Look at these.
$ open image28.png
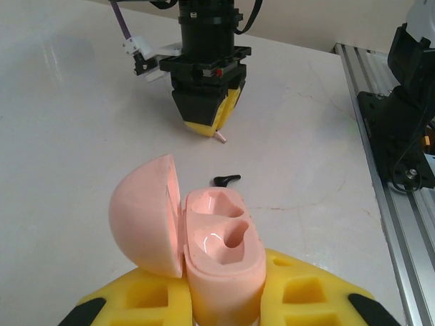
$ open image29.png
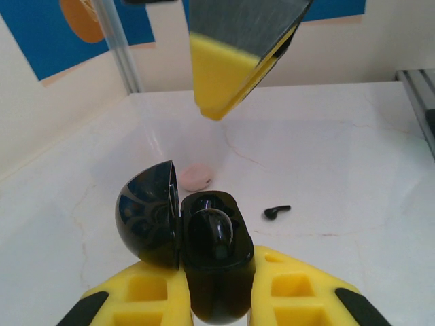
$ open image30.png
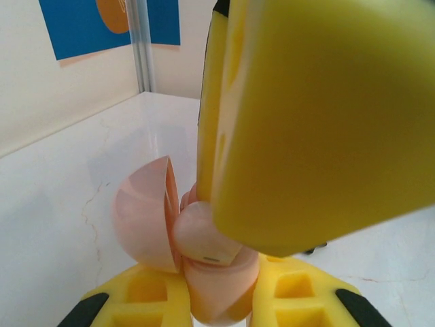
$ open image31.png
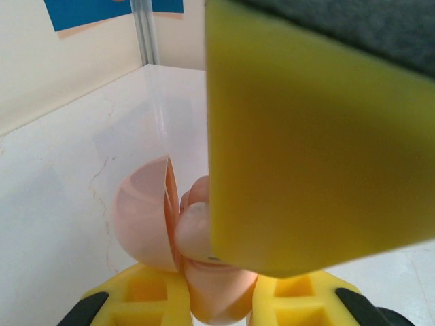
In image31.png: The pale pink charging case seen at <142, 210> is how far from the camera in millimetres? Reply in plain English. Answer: The camera depth at the pale pink charging case seen at <142, 210> is 62 millimetres.
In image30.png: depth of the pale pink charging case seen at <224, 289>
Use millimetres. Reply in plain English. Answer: Judging by eye, the pale pink charging case seen at <224, 289> is 64 millimetres from the camera.
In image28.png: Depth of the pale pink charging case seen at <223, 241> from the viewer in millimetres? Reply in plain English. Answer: The estimated depth of the pale pink charging case seen at <223, 241> from the camera is 82 millimetres.
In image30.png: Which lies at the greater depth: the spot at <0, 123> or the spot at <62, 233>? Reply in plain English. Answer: Measured from the camera, the farther of the spot at <0, 123> and the spot at <62, 233> is the spot at <0, 123>.
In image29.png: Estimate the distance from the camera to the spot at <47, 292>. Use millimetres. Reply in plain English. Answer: Relative to the camera, the spot at <47, 292> sits at a depth of 285 millimetres.
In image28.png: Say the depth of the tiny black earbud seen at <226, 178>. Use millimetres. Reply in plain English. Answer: From where the picture was taken, the tiny black earbud seen at <226, 178> is about 307 millimetres away.
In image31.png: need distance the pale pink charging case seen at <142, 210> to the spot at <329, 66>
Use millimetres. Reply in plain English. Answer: Going straight from the pale pink charging case seen at <142, 210> to the spot at <329, 66> covers 50 millimetres.
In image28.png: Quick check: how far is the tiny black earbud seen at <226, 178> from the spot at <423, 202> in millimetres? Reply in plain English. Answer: The real-world distance between the tiny black earbud seen at <226, 178> and the spot at <423, 202> is approximately 244 millimetres.
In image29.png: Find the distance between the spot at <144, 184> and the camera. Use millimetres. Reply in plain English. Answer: The spot at <144, 184> appears at a camera distance of 75 millimetres.
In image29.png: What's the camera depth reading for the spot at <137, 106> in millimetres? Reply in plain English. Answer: Relative to the camera, the spot at <137, 106> sits at a depth of 715 millimetres.
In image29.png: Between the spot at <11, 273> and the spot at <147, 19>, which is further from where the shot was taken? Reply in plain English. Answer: Of the two, the spot at <147, 19> and the spot at <11, 273>, the farther is the spot at <147, 19>.
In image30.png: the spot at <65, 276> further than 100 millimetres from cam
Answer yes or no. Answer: Yes.
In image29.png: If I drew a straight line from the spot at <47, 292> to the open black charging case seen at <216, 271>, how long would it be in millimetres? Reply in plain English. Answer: The 3D distance between the spot at <47, 292> and the open black charging case seen at <216, 271> comes to 307 millimetres.
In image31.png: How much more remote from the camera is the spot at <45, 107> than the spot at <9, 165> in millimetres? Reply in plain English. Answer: The depth gap between the spot at <9, 165> and the farther spot at <45, 107> is 163 millimetres.
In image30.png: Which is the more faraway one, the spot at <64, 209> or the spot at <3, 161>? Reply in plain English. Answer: Depth comparison of the spot at <64, 209> and the spot at <3, 161>: the farther is the spot at <3, 161>.
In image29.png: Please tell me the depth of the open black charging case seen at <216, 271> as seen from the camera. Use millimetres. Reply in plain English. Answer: The range from the camera to the open black charging case seen at <216, 271> is 67 millimetres.
